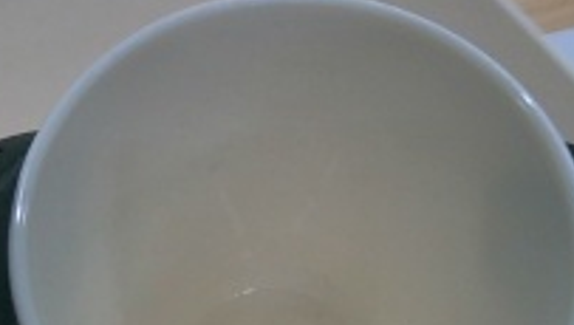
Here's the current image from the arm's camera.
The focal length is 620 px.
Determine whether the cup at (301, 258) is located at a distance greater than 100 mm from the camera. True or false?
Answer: True.
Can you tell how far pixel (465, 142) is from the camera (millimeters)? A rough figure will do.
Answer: 105 mm.
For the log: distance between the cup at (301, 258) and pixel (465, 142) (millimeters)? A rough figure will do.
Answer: 57 mm.
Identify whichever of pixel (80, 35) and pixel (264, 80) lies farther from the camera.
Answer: Pixel (80, 35).
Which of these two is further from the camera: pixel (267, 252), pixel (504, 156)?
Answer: Pixel (267, 252).
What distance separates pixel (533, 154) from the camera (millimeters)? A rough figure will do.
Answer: 95 mm.
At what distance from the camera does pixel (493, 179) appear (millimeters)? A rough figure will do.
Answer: 102 mm.
